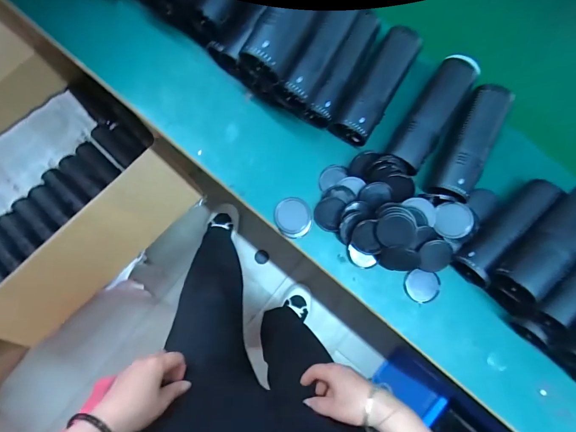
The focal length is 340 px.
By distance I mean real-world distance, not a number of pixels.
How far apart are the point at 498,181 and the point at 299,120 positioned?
31.8 centimetres

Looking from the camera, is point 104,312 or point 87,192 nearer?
point 87,192

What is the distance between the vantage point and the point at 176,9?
1.457ft

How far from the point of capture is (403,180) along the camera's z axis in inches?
18.50

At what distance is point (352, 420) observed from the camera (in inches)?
15.87

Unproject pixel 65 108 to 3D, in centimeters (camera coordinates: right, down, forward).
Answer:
(-66.1, -32.0, 99.8)

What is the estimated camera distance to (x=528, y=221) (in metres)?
0.450

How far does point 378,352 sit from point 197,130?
1.020 meters

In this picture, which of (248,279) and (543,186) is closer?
(543,186)

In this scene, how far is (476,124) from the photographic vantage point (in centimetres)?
46.8

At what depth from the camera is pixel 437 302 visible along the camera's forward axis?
482 millimetres

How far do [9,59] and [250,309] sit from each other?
98.0cm

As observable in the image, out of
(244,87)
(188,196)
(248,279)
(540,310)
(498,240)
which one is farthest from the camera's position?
(248,279)

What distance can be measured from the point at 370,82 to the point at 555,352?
430 mm

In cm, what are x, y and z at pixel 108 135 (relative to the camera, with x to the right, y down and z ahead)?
(-52.8, -23.8, 99.1)

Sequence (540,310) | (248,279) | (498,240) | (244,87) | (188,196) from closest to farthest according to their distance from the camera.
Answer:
(540,310), (498,240), (244,87), (188,196), (248,279)

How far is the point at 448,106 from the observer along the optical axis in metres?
0.461

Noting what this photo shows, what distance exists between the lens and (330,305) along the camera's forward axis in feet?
3.992

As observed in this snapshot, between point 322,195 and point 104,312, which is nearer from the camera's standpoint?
point 322,195

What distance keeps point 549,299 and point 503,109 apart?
25.7 cm

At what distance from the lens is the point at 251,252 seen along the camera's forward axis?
4.004 feet

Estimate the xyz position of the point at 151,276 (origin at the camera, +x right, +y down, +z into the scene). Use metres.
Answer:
(-0.482, 0.212, 1.186)

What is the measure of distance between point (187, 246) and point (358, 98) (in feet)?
3.064
